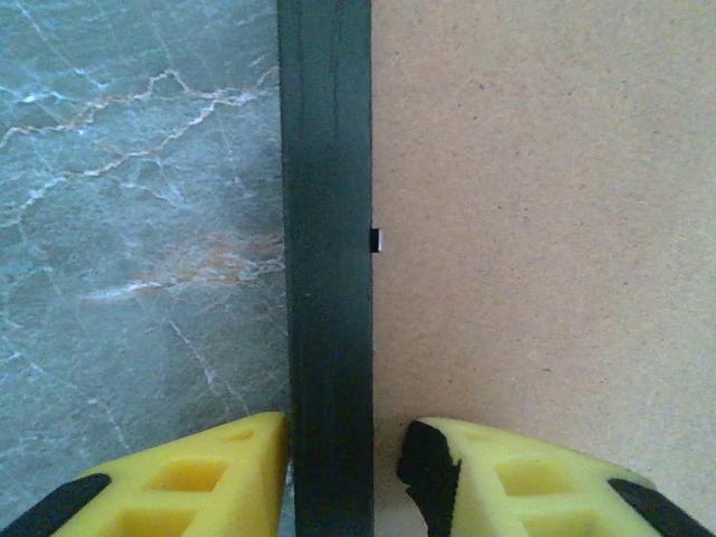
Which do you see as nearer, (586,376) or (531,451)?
(531,451)

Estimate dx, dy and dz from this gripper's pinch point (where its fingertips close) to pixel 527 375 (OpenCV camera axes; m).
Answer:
(0.038, -0.011, 0.005)

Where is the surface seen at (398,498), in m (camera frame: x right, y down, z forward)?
(0.010, 0.052, 0.099)

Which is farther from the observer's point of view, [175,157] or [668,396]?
[668,396]

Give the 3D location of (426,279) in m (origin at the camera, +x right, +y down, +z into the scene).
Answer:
(0.015, 0.002, 0.091)

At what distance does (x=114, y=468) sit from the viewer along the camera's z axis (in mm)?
68

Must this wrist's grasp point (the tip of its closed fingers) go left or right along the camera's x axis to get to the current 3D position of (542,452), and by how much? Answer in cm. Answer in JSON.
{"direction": "right", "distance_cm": 2.9}

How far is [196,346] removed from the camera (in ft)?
0.292

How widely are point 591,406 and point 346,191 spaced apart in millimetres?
77

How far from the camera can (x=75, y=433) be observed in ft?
0.291

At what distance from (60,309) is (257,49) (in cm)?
6.2

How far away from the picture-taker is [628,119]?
0.092 m

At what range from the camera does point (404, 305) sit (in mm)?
92

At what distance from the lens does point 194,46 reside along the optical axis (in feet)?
0.264

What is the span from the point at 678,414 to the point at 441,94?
0.095 m

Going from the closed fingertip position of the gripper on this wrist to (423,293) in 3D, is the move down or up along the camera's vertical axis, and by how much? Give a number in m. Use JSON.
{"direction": "up", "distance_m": 0.030}

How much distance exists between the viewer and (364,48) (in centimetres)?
7.1

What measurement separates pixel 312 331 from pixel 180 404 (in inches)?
1.44

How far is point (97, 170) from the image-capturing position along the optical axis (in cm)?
8.2

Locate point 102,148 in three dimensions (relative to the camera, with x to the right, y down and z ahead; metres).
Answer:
(-0.047, -0.023, 0.081)

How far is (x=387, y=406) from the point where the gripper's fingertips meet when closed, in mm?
8

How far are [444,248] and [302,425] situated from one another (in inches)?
1.75

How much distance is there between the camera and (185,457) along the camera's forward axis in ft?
0.235

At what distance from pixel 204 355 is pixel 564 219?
3.17 inches
